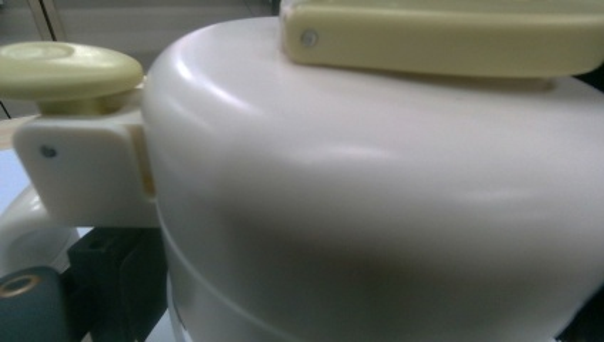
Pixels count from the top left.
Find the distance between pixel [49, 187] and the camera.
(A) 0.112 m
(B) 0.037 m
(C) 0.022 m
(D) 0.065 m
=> D
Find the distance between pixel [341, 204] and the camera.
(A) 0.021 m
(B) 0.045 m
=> B
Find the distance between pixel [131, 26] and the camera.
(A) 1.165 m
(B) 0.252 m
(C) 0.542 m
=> A
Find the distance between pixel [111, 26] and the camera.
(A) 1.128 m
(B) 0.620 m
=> A
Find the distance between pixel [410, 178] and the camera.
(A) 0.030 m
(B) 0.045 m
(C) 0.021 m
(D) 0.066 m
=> B
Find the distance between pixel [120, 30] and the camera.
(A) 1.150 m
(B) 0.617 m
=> A
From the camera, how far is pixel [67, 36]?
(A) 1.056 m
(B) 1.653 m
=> A
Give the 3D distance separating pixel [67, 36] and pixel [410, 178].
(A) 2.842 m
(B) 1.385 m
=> B
